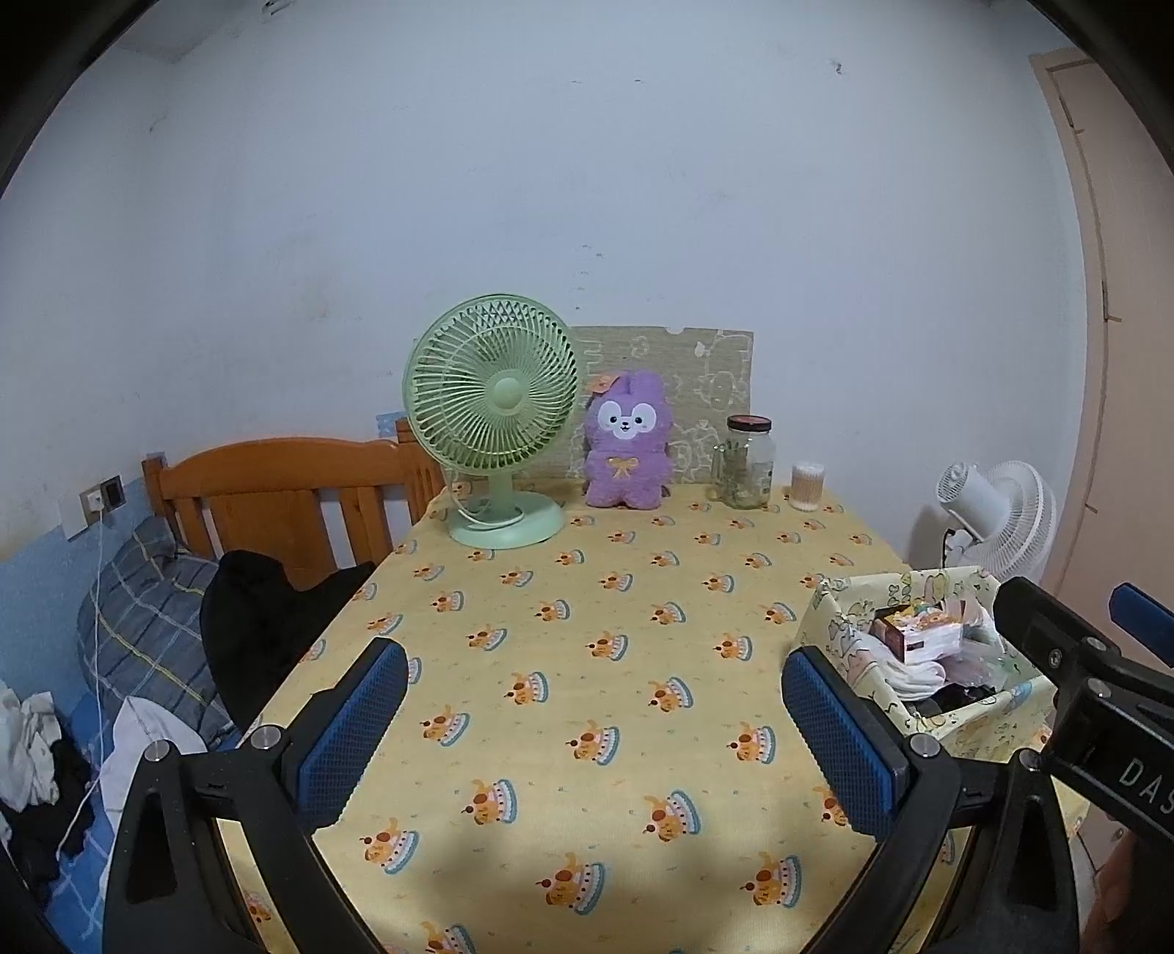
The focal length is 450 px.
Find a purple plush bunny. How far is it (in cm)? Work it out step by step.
Location: (625, 441)
Edge pixels: (628, 370), (628, 507)
Span in pixels = 507 - 370 = 137 px
Physical span ≈ 22.7 cm
Depth = focal length · physical span / span in pixels = 450 · 22.7 / 137 = 74.6 cm
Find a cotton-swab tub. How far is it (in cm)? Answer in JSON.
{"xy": [807, 486], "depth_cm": 68.2}
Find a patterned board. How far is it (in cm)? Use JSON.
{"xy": [712, 381], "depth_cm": 74.7}
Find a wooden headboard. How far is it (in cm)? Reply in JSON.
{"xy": [287, 499], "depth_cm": 82.1}
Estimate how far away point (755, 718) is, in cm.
31.4
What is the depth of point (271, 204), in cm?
59.1
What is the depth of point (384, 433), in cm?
78.8
